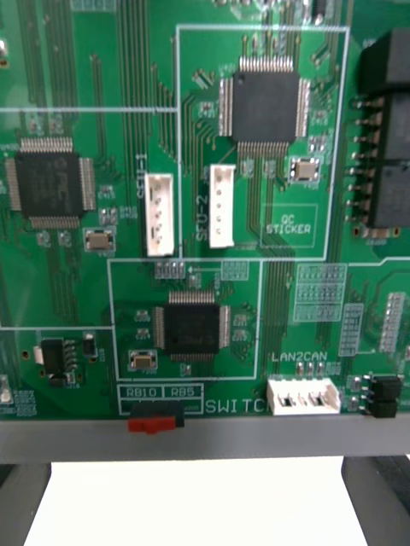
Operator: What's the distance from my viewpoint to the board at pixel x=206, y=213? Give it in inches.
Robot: The distance between the lens and the board at pixel x=206, y=213 is 2.2 in.
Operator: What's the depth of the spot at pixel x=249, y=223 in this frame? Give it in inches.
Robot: The depth of the spot at pixel x=249, y=223 is 2.2 in.
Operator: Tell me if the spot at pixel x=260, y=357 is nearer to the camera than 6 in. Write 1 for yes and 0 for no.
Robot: 1
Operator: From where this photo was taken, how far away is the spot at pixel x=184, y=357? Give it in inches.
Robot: From where the picture was taken, the spot at pixel x=184, y=357 is about 2.5 in away.
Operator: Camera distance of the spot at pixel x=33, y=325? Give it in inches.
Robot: The camera sees the spot at pixel x=33, y=325 at a depth of 2.4 in.
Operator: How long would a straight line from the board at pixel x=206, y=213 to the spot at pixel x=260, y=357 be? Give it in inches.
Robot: Measured point to point, the board at pixel x=206, y=213 and the spot at pixel x=260, y=357 are 1.1 in apart.
